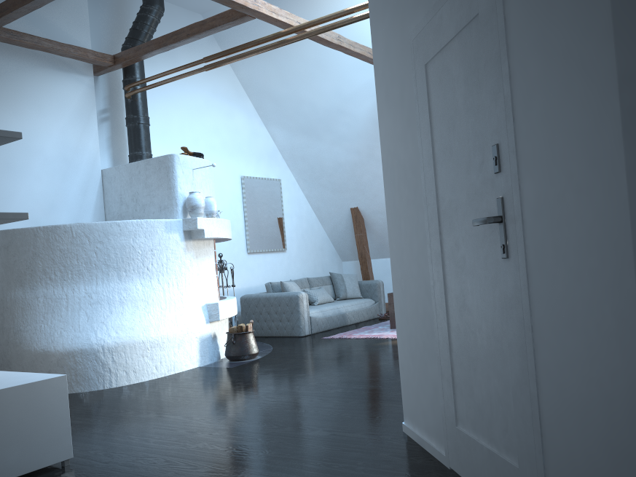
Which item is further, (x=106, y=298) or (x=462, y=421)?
(x=106, y=298)

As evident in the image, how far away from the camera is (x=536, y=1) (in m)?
1.95

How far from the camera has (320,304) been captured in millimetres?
9832

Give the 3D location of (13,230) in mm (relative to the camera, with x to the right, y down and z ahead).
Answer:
(-3028, -79, 6411)

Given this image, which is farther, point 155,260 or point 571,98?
point 155,260

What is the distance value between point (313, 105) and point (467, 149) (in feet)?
24.8

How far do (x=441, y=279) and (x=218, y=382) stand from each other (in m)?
3.41

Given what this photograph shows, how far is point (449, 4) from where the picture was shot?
2.60 metres

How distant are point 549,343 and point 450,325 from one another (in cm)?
88

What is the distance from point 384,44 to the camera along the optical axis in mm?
3557

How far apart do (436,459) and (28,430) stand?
2.14m

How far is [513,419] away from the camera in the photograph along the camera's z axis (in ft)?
7.61

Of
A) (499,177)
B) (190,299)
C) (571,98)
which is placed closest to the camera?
(571,98)

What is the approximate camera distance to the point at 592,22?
1680 millimetres

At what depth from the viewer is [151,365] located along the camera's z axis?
6297 millimetres

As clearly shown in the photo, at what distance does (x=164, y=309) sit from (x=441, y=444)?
4085 mm

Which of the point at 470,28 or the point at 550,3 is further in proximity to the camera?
the point at 470,28

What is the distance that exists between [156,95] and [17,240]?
123 inches

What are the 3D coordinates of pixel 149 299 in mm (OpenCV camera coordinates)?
(-1701, 619, 6511)

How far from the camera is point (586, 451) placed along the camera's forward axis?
6.08 feet

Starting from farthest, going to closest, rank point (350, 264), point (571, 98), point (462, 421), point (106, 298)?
point (350, 264) → point (106, 298) → point (462, 421) → point (571, 98)

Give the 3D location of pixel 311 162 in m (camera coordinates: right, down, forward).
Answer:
(-0.11, -1.26, 10.71)

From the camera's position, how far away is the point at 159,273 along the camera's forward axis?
6683 millimetres
